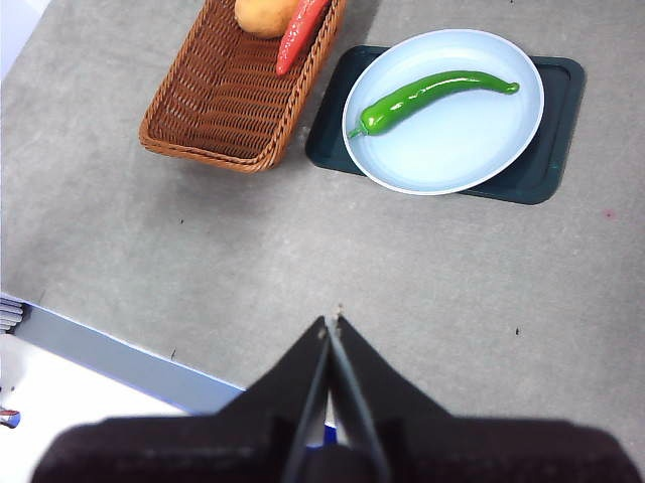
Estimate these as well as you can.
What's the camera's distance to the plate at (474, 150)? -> The photo places the plate at (474, 150) at a depth of 45.5cm.
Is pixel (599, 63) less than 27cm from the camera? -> No.
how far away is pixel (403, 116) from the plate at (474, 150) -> Taking depth into account, the plate at (474, 150) and pixel (403, 116) are 8.3cm apart.
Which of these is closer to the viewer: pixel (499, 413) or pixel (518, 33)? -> Of pixel (499, 413) and pixel (518, 33), the lower depth value goes to pixel (499, 413).
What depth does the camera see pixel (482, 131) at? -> Pixel (482, 131) appears at a camera distance of 45.9cm.
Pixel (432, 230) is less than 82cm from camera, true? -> Yes.
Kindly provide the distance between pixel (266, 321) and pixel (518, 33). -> Taking depth into account, pixel (266, 321) and pixel (518, 33) are 40.9cm apart.
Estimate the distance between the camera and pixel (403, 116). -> The photo places pixel (403, 116) at a depth of 48.1cm.
